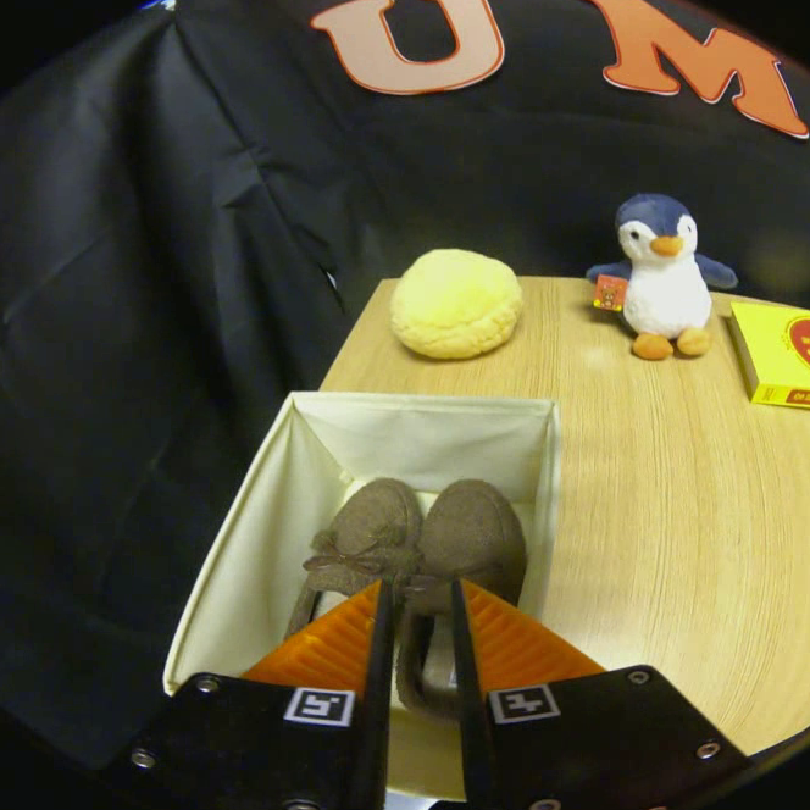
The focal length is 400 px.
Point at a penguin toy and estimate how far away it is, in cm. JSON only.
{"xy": [660, 275], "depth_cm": 37.2}
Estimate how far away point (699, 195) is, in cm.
40.4
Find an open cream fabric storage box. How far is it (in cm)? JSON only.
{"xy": [423, 409], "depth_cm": 25.8}
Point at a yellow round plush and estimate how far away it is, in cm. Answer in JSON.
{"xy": [455, 303], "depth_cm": 42.7}
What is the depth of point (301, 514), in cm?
29.8
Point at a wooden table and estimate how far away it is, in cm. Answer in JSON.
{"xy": [723, 543], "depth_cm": 28.4}
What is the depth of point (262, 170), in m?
0.591
